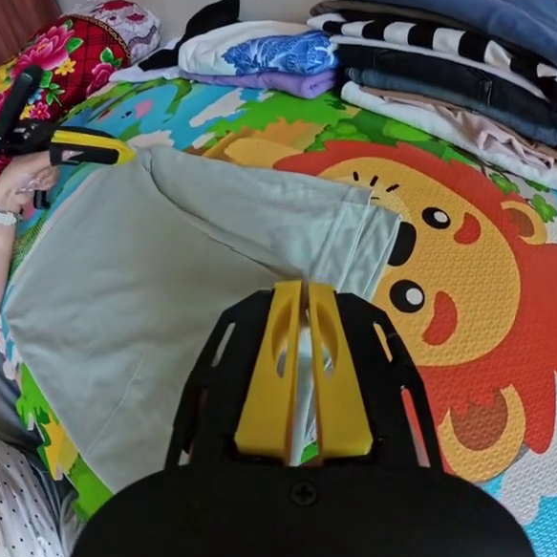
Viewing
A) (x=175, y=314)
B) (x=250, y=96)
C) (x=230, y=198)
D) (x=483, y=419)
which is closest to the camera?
(x=483, y=419)

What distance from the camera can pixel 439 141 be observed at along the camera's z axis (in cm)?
39.8

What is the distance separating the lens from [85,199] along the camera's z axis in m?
0.43

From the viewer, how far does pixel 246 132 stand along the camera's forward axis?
0.47 metres

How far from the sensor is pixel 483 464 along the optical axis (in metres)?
0.17

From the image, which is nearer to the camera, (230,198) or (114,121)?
(230,198)

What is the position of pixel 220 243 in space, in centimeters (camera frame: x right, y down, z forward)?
(-6.9, -4.2, 31.3)

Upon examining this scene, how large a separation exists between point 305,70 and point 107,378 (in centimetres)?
57.8

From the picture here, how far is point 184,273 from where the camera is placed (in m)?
0.30

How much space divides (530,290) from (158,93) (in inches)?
38.83

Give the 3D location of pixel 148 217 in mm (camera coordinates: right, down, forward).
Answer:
(-189, -89, 361)

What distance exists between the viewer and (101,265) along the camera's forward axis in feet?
1.11

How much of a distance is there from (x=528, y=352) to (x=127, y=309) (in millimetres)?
467

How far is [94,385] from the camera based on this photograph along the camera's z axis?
257 mm

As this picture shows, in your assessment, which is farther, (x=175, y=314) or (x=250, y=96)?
(x=250, y=96)

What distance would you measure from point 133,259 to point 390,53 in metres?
0.52

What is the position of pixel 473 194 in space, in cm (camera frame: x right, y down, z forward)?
(28.8, -13.0, 32.4)

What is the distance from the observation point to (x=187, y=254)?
31.4 cm

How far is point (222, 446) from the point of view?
0.189ft

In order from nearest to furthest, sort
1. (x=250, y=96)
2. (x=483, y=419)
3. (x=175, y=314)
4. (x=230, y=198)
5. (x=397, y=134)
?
(x=483, y=419)
(x=175, y=314)
(x=230, y=198)
(x=397, y=134)
(x=250, y=96)

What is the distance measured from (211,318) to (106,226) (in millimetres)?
258

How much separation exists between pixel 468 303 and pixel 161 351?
1.103 ft
